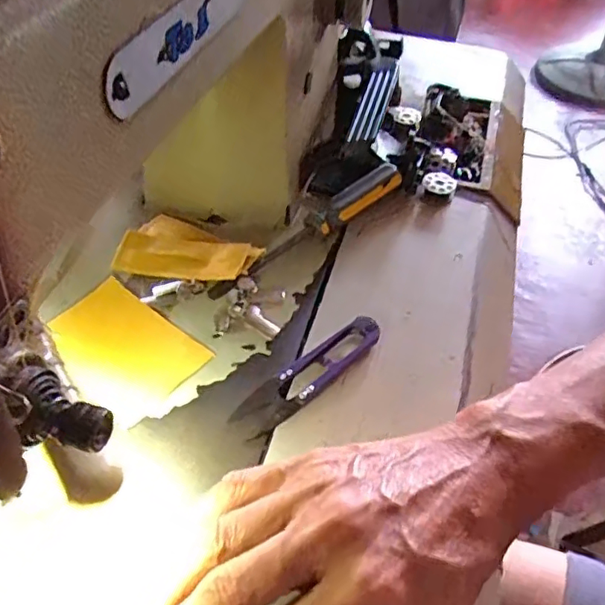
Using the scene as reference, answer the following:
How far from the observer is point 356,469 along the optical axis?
22.9 centimetres

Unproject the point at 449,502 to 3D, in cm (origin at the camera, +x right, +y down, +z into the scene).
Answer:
(5.7, 7.7, 22.1)

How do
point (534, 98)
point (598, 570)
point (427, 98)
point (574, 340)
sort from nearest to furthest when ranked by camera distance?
point (598, 570) < point (427, 98) < point (574, 340) < point (534, 98)

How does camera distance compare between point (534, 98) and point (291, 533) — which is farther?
point (534, 98)

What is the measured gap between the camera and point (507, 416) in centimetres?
25.3

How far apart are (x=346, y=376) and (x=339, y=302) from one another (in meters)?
0.056

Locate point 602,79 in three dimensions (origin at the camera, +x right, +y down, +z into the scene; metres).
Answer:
(1.163, -0.865, 2.220)

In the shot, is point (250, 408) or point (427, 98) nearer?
point (250, 408)

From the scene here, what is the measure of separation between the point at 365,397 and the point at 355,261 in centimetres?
10.5

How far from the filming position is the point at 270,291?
0.364m

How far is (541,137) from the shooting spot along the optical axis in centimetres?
198.0

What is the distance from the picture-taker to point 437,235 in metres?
0.406

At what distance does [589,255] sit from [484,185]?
1340 mm

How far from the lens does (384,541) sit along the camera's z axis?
203mm

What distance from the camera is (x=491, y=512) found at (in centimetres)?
22.6

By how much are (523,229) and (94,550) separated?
1.561m

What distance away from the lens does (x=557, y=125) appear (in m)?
2.073

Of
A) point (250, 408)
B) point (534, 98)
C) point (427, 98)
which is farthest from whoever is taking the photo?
point (534, 98)

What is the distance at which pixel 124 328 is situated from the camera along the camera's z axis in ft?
1.094

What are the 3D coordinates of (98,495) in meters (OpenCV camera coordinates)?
(-0.061, 0.057, 0.171)

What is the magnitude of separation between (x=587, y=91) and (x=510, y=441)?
236.8 centimetres

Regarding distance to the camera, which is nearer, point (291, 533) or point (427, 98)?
point (291, 533)

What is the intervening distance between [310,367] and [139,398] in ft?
0.307
